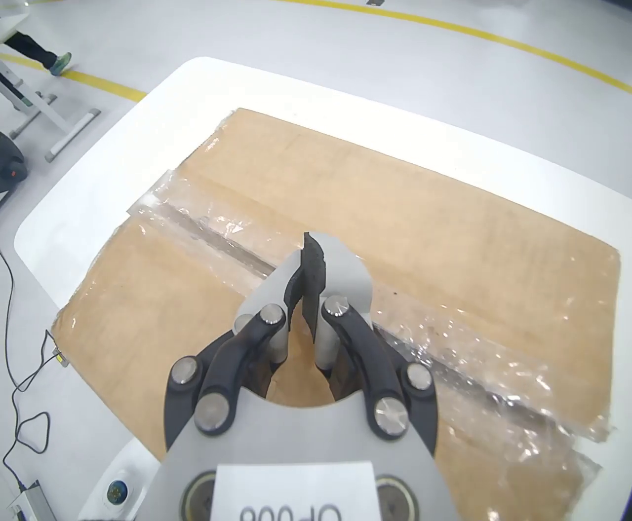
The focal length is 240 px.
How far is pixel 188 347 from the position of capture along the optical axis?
0.483 ft

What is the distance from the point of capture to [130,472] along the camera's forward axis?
484 millimetres

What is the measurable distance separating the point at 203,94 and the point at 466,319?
61.3 centimetres

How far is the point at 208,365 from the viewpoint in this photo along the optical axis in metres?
0.074

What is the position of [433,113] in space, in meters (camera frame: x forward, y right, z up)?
(1.170, 0.672, 0.728)

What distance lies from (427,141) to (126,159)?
1.829 feet

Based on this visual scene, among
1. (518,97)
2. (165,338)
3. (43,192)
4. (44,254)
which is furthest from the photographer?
(43,192)

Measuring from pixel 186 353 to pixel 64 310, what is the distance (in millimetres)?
106

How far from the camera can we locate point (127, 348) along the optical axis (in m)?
0.151

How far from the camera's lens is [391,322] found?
132 millimetres

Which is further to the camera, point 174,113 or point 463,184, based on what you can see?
point 174,113

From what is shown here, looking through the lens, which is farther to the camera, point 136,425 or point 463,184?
point 463,184

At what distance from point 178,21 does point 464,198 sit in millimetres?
2879

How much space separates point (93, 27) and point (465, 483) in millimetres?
3912

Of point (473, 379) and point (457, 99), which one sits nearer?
point (473, 379)

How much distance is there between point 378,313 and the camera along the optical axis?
134 millimetres

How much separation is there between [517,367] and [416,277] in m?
0.068

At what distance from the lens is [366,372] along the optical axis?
0.217ft

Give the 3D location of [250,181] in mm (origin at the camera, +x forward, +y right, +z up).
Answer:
(185, -42, 56)

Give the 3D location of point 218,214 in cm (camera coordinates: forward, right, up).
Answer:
(17.8, -6.5, 3.0)

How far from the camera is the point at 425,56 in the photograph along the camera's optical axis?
52.57 inches

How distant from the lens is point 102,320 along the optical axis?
0.160 metres

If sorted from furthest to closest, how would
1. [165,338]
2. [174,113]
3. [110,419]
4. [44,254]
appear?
[110,419] → [174,113] → [44,254] → [165,338]
